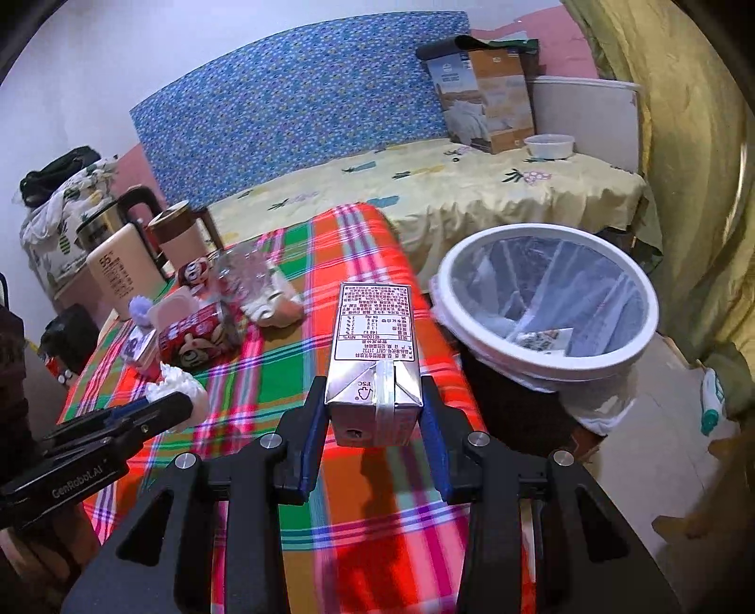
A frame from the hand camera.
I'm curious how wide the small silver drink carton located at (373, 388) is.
It measures about 3.5 centimeters.
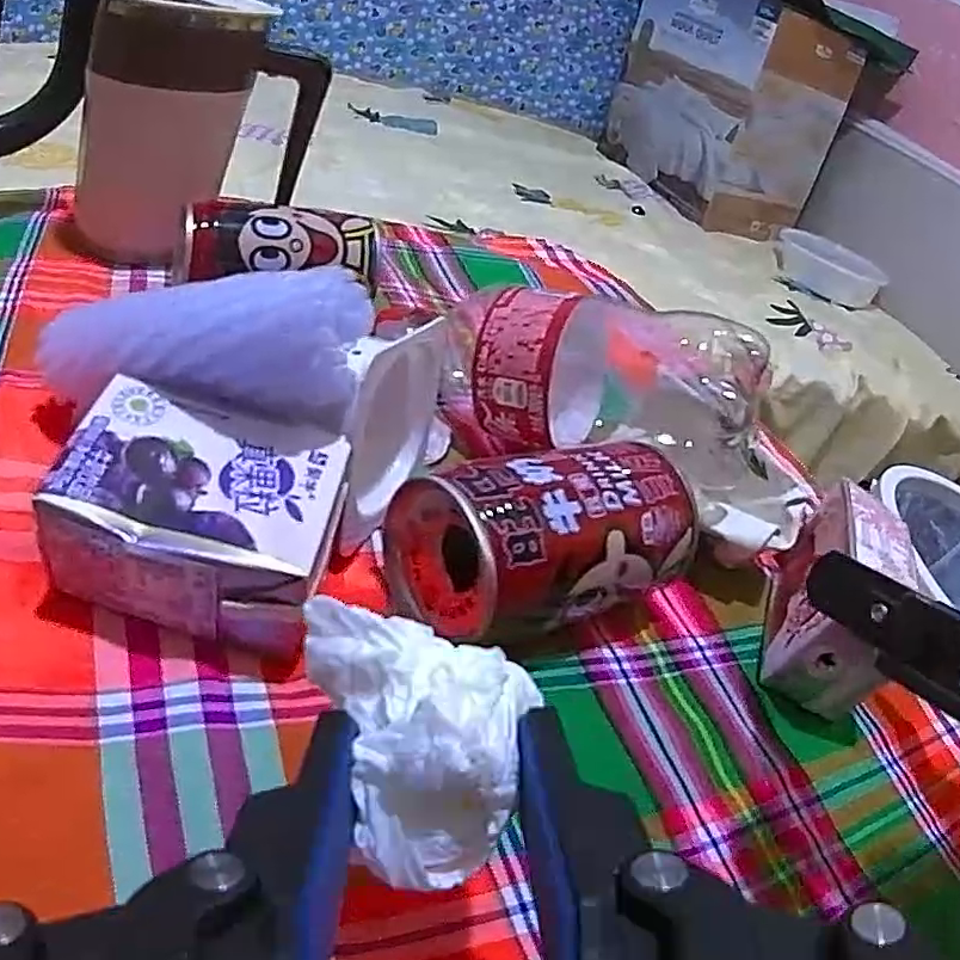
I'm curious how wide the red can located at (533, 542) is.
It measures about 4.6 centimeters.
